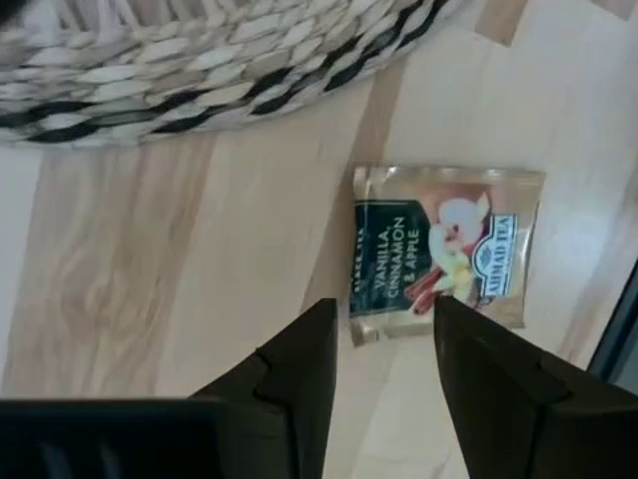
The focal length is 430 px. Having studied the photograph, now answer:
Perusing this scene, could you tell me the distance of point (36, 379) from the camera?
0.149 metres

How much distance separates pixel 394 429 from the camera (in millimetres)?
182

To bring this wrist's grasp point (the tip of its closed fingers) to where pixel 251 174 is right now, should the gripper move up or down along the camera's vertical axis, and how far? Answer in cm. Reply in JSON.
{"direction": "up", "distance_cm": 4.1}

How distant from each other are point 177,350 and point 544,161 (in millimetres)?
154

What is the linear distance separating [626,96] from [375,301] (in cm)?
12.7

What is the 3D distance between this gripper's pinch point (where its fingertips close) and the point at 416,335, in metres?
0.069

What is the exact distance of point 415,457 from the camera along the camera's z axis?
18.9 cm

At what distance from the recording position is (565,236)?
0.172m

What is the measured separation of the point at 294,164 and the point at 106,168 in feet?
0.186

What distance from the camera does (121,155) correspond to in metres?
0.133

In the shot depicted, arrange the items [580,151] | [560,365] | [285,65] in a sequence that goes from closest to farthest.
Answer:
1. [560,365]
2. [285,65]
3. [580,151]

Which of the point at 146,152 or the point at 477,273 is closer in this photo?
the point at 146,152

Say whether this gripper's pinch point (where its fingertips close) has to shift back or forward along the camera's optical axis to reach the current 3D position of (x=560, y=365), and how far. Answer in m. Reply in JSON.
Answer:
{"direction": "back", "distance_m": 0.042}

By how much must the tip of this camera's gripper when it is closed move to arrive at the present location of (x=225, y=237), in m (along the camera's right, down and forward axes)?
(-0.049, -0.021, 0.039)

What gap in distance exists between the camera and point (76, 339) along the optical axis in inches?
5.81

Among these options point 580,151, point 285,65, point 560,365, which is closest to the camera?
point 560,365

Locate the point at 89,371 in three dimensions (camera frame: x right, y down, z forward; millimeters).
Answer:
(-78, 45, 151)

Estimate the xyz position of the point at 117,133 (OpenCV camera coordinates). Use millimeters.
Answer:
(-58, -31, 130)

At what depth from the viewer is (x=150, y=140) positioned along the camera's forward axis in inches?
5.23

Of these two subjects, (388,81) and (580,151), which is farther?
(580,151)

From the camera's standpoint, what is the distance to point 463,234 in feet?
0.532

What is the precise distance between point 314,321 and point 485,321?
36 millimetres

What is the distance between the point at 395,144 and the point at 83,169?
3.89 inches

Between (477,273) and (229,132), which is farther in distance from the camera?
(477,273)

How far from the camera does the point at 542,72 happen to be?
151 mm

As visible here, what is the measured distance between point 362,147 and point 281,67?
37 mm

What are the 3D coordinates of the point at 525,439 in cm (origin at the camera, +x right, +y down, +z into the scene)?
(3.0, 2.9, 6.0)
